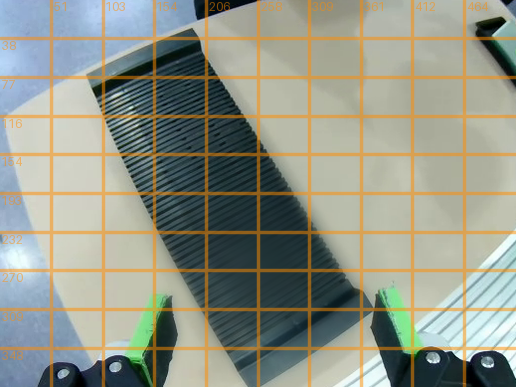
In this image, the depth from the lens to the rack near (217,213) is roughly 45 centimetres.
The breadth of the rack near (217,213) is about 18 centimetres.
